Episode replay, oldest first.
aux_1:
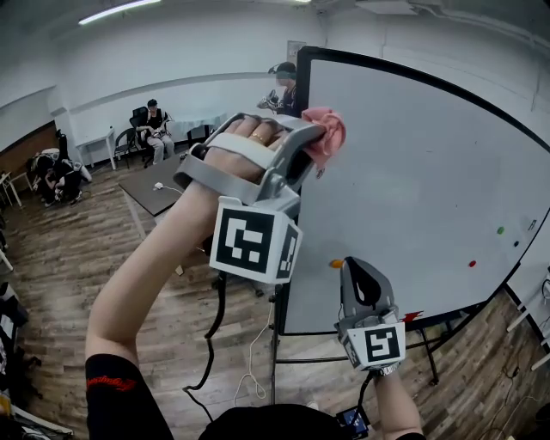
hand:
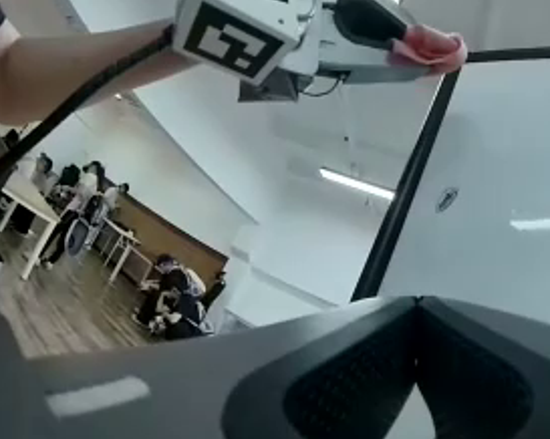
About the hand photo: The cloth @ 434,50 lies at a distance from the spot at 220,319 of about 5.38 m.
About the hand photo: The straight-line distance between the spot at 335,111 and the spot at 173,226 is 4.15 m.
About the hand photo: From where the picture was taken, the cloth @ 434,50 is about 0.20 m away.
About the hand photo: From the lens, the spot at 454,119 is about 0.26 m away.
